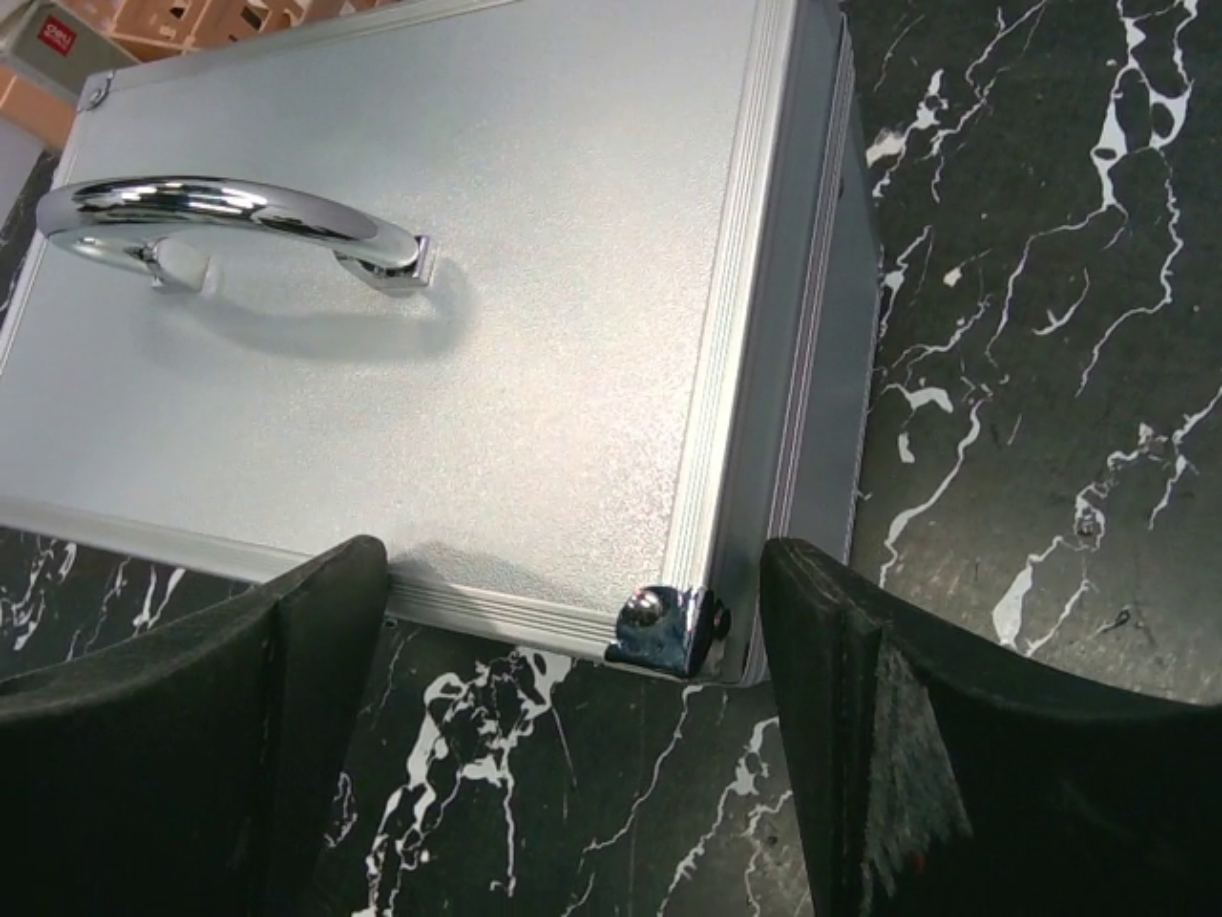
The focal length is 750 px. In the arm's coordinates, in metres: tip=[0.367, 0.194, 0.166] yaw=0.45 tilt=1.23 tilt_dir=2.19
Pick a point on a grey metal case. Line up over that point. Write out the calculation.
Grey metal case: at (575, 430)
Where the gripper would land: (571, 550)
Offset right in the picture ≈ 0.006 m
Offset up in the picture ≈ 0.020 m
Picture right, in the arm's axes = (cos(yaw), sin(yaw)) = (cos(0.45), sin(0.45)) = (0.900, 0.435)
Picture up, in the arm's axes = (-sin(yaw), cos(yaw)) = (-0.435, 0.900)
Move = offset right × picture right + offset up × picture up = 0.006 × (0.900, 0.435) + 0.020 × (-0.435, 0.900) = (-0.003, 0.021) m
Goal = tip + move = (0.367, 0.194) + (-0.003, 0.021) = (0.364, 0.215) m
Distance to move = √((-0.003)² + 0.021²) = 0.021 m
Already lined up (within 0.02 m)? 0.021 ≥ 0.02, so no
